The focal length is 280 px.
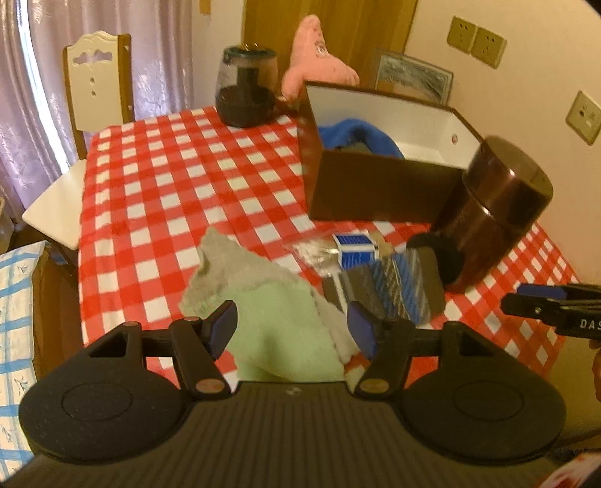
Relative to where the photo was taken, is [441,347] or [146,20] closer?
[441,347]

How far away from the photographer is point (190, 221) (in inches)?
14.58

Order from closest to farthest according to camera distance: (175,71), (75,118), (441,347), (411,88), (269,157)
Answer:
(441,347), (269,157), (411,88), (75,118), (175,71)

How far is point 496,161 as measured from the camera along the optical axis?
0.223 m

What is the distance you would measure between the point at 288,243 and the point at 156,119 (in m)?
0.439

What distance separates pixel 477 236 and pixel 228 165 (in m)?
0.392

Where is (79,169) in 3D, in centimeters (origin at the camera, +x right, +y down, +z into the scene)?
(-89.1, -28.8, 89.9)

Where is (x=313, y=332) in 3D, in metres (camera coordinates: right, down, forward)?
(0.018, 0.084, 0.239)

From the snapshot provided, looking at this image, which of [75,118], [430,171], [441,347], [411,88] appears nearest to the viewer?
[441,347]

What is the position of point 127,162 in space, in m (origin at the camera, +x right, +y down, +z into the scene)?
(-0.300, -0.136, 0.432)

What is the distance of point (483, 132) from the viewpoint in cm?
56.8

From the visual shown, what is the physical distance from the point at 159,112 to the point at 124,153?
3.485 feet

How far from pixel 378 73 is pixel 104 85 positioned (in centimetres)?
87.1

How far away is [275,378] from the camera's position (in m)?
0.230

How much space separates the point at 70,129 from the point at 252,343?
1.513 metres

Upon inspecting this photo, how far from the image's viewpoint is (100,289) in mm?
279

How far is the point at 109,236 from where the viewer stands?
1.083 ft

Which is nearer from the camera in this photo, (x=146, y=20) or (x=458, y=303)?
(x=458, y=303)

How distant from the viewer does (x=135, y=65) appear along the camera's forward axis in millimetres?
1021

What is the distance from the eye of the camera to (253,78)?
473 mm

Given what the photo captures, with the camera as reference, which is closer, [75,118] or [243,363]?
[243,363]

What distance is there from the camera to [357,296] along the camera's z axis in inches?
11.85

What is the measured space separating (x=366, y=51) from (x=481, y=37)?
335mm
